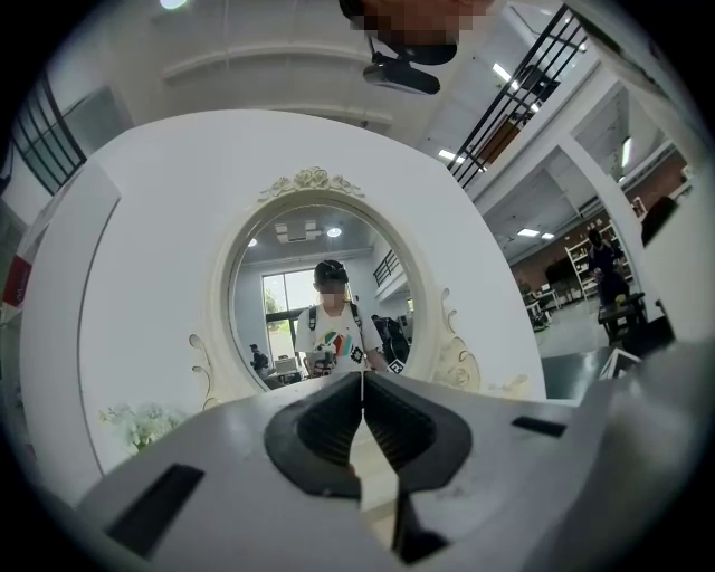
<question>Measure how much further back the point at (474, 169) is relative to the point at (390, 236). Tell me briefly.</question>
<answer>181.3 cm.</answer>
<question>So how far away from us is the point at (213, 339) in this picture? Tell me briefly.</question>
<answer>It's 25.6 cm away.</answer>
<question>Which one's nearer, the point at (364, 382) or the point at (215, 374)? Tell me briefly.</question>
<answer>The point at (364, 382) sits closer.</answer>
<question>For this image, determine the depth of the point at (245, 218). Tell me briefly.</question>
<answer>Depth: 35.6 cm.</answer>
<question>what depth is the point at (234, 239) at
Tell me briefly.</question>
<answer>I'd estimate 33.2 cm.</answer>
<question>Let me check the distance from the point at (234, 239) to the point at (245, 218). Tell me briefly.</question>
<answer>Estimated: 6.7 cm.</answer>
